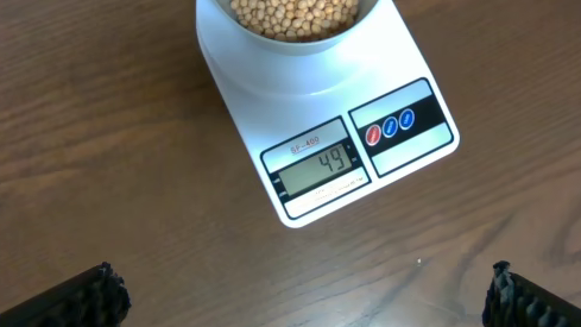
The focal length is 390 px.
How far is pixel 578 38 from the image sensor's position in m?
0.319

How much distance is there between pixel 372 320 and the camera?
0.287m

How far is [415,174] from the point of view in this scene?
11.89 inches

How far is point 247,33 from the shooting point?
23.4 cm

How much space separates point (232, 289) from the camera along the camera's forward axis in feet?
0.952

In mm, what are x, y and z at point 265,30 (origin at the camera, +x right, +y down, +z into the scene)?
(-17, -90, 260)

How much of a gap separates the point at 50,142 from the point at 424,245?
30.1 cm

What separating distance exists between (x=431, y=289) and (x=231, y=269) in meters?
0.153

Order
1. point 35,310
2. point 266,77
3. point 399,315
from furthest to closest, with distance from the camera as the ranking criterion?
point 399,315 → point 266,77 → point 35,310

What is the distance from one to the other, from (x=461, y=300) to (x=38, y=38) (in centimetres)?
39.3

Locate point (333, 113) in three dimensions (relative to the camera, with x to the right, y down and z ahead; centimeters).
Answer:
(3.2, -3.7, 28.7)

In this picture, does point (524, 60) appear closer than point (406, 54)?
No

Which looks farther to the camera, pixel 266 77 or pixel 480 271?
pixel 480 271

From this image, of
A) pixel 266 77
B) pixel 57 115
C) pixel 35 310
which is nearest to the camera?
pixel 35 310

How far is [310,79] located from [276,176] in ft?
0.242

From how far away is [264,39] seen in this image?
0.230 meters

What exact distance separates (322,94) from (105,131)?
17.2cm

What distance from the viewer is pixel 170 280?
0.291 m

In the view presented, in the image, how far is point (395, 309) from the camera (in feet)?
0.944

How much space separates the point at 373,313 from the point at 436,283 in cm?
5.3

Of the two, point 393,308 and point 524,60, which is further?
point 524,60

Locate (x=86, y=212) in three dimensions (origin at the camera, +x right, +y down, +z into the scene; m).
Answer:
(-0.154, 0.037, 0.298)

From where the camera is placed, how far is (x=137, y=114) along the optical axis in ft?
1.013
